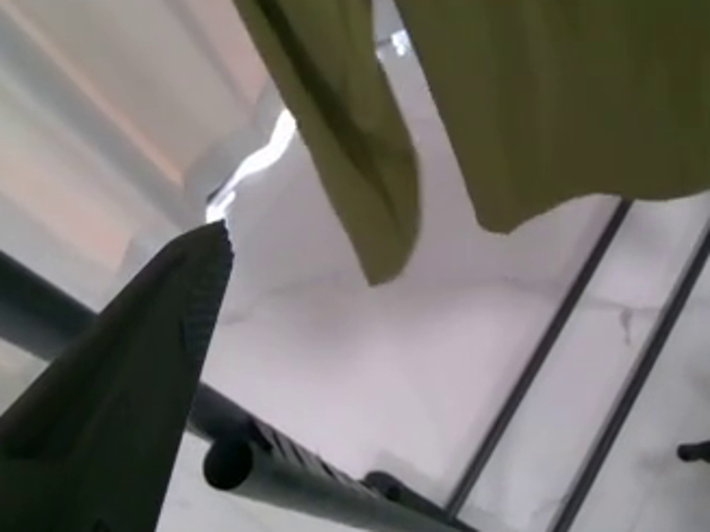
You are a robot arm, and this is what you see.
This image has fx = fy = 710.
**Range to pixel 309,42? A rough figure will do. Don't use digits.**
forty-four centimetres

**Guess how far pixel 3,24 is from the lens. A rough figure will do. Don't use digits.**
eighty-nine centimetres

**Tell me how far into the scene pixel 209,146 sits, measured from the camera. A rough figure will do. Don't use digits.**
one hundred twenty-seven centimetres

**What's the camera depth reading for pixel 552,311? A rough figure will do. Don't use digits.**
one hundred eight centimetres

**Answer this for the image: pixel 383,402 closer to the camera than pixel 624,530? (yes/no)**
no

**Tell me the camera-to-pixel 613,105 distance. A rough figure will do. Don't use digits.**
fifty centimetres

